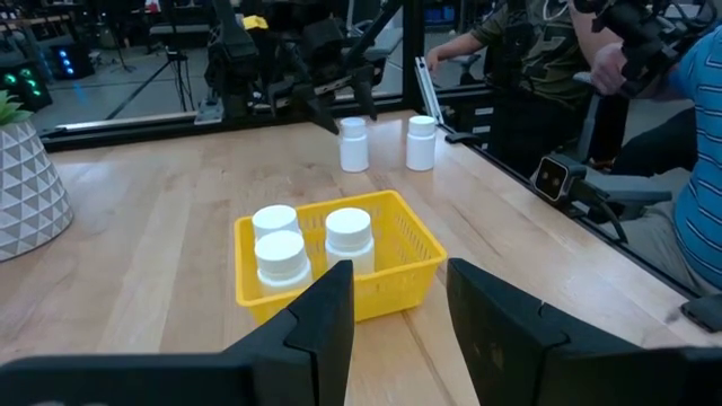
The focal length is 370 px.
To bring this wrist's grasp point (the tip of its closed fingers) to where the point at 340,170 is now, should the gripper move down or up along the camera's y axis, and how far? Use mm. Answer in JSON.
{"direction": "up", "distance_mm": 71}

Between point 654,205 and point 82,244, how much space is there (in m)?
1.103

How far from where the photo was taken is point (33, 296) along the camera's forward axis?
0.322 meters

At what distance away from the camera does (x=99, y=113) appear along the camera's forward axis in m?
2.666

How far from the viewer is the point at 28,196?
36.3 cm

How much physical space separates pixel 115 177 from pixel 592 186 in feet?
2.041

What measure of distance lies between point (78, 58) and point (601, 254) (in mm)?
4306

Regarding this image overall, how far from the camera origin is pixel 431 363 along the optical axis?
253 millimetres

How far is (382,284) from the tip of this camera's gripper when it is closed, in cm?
15.6

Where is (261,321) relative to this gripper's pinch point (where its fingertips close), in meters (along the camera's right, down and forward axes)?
(-0.080, 0.058, 0.136)

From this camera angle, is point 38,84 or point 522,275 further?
point 38,84

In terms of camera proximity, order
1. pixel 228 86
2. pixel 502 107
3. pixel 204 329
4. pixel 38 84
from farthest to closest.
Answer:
pixel 38 84, pixel 502 107, pixel 228 86, pixel 204 329

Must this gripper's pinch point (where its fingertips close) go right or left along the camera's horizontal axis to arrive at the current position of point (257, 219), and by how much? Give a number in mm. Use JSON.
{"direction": "left", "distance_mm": 93}

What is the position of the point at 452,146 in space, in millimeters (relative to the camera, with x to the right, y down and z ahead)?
(144, -100, 593)

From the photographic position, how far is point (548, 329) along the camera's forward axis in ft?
0.205

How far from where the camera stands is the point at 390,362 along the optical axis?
0.255 metres

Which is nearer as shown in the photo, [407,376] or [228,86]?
[407,376]

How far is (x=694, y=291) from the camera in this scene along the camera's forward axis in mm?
303

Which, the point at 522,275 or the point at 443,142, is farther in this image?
the point at 443,142

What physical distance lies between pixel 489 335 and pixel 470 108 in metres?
0.822

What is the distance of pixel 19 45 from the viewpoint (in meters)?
3.043

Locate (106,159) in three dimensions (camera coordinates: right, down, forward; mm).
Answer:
(-416, -77, 584)

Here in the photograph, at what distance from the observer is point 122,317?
0.977ft

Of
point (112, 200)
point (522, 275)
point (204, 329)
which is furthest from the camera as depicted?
point (112, 200)

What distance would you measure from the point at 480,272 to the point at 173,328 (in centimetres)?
27.5

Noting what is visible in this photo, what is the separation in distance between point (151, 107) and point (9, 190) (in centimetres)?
272.7

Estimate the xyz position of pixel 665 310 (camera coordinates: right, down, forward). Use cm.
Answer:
(23.8, 8.2, 28.6)
